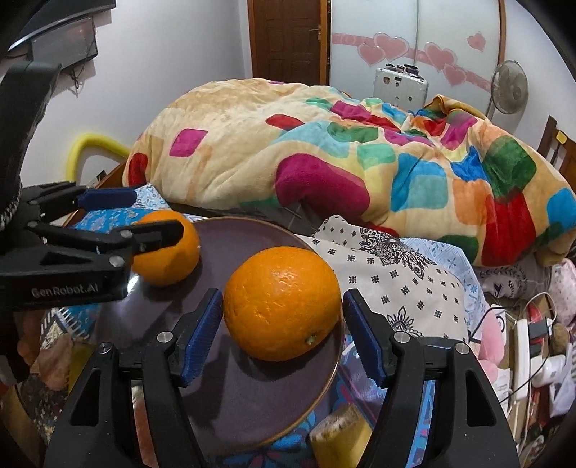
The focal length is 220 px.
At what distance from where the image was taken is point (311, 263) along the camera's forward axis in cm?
10.7

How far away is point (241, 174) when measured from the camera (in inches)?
14.51

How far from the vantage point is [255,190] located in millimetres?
364

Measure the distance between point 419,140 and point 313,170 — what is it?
0.331 m

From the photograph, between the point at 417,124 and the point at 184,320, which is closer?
the point at 184,320

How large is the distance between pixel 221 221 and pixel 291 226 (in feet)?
0.795

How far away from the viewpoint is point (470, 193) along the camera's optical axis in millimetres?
306

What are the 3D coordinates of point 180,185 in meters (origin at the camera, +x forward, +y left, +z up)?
(0.425, 0.212, 0.112)

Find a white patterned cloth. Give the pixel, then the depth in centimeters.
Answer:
[389, 273], 16.7 centimeters

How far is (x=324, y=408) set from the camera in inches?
4.44

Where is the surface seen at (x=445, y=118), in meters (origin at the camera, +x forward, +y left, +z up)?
(0.556, -0.599, 0.439)

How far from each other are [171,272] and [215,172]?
29.3 centimetres

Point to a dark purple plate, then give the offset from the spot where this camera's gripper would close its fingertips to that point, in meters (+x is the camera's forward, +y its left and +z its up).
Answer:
(251, 234), offset (0.069, 0.028, 0.040)

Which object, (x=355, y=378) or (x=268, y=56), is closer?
(x=355, y=378)

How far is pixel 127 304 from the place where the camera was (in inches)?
6.14

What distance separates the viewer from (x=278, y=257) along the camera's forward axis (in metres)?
0.108

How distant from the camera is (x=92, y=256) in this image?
0.070m

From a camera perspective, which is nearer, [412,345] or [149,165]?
[412,345]

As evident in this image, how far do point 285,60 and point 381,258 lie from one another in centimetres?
262.2
